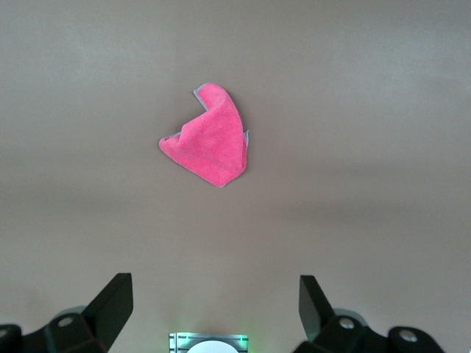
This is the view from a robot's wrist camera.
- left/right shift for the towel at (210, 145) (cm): 4 left
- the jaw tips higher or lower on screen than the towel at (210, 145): lower
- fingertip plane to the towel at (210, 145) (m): 0.38
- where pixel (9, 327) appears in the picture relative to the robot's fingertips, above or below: below
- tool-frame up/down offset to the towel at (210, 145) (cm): 8 up
